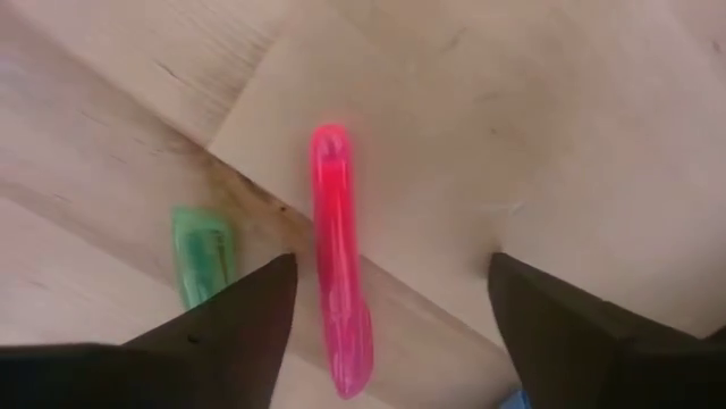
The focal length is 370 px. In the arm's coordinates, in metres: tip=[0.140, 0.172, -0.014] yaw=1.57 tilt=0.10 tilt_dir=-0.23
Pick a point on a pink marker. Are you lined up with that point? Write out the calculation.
Pink marker: pixel (346, 314)
Where the gripper would land: (394, 269)
Error right in the image ~ -0.014 m
Error up in the image ~ -0.008 m
Image right, in the arm's axes = (cos(yaw), sin(yaw)) = (cos(1.57), sin(1.57)) = (0.001, 1.000)
Image up, in the arm's axes = (-sin(yaw), cos(yaw)) = (-1.000, 0.001)
Move = error right * image right + error up * image up = -0.014 * (0.001, 1.000) + (-0.008) * (-1.000, 0.001) = (0.008, -0.014) m
Goal = tip + move = (0.140, 0.172) + (0.008, -0.014) = (0.148, 0.158) m
Distance to move = sqrt(0.008**2 + (-0.014)**2) = 0.016 m
Lined up (within 0.02 m)? 0.016 < 0.02, so yes
